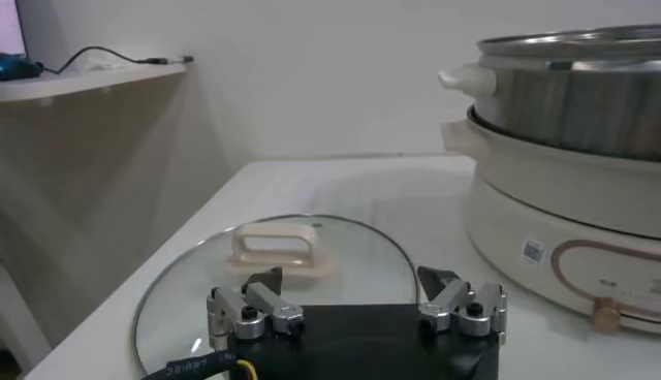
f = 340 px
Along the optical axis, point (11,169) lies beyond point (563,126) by 603 mm.
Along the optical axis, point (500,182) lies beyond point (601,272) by 57 mm.
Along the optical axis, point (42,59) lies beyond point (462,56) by 121 mm.
